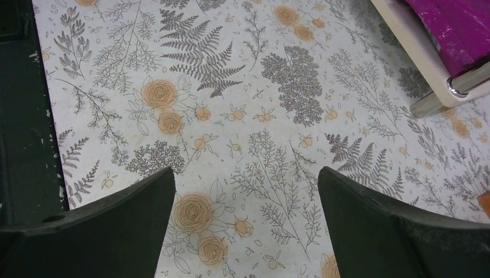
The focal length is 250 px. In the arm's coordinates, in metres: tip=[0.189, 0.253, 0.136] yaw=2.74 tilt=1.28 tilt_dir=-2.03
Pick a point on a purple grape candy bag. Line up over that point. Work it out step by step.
Purple grape candy bag: pixel (455, 18)
Going straight down, the gripper lands at: (224, 206)
Gap right in the image ≈ 0.247 m
Gap up in the image ≈ 0.198 m
Image right, in the arm's axes = (cos(yaw), sin(yaw)) = (cos(2.74), sin(2.74)) = (-0.920, 0.391)
Image up, in the arm's axes = (-sin(yaw), cos(yaw)) = (-0.391, -0.920)
Move = gap right * image right + gap up * image up = 0.247 * (-0.920, 0.391) + 0.198 * (-0.391, -0.920) = (-0.305, -0.086) m
Target = tip + move = (0.189, 0.253) + (-0.305, -0.086) = (-0.116, 0.167) m
Distance to move = sqrt((-0.305)^2 + (-0.086)^2) = 0.317 m
Lined up before the move (within 0.02 m)? 0.317 >= 0.02, so no
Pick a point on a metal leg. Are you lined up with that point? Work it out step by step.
Metal leg: pixel (429, 103)
Going straight down, the gripper lands at: (224, 206)
Gap right in the image ≈ 0.278 m
Gap up in the image ≈ 0.140 m
Image right, in the arm's axes = (cos(yaw), sin(yaw)) = (cos(2.74), sin(2.74)) = (-0.920, 0.391)
Image up, in the arm's axes = (-sin(yaw), cos(yaw)) = (-0.391, -0.920)
Move = gap right * image right + gap up * image up = 0.278 * (-0.920, 0.391) + 0.140 * (-0.391, -0.920) = (-0.311, -0.020) m
Target = tip + move = (0.189, 0.253) + (-0.311, -0.020) = (-0.122, 0.233) m
Distance to move = sqrt((-0.311)^2 + (-0.020)^2) = 0.312 m
Lined up (within 0.02 m)? 0.312 >= 0.02, so no
